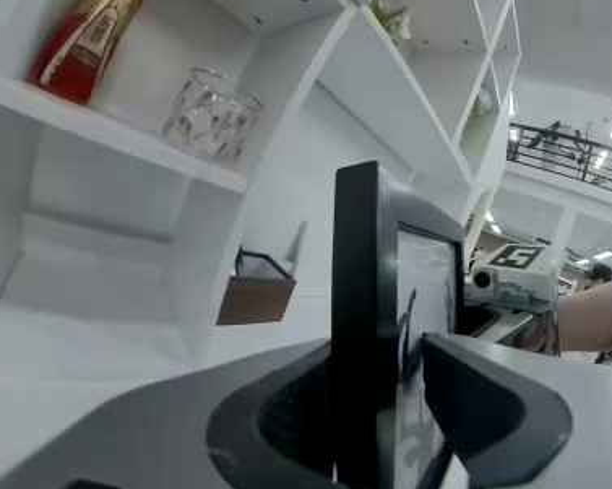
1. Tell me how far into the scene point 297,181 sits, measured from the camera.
0.582 m
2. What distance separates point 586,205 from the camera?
2.089 m
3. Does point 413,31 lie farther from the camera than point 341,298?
Yes
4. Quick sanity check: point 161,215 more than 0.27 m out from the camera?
Yes
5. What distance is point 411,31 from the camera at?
0.500 m
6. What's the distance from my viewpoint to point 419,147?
0.575 m
